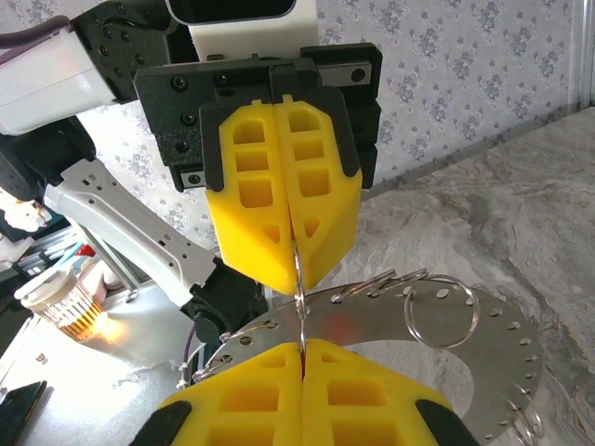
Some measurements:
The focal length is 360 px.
depth of the point at 199,99 (cm): 14
foreground pick, the point at 284,413 vs the point at 332,331: point at 284,413
farther item, the point at 352,69 vs the point at 483,340: point at 352,69
est. distance the point at 284,413 to the point at 215,138 (cm): 9
the point at 307,127 z distance from camera (cm): 13
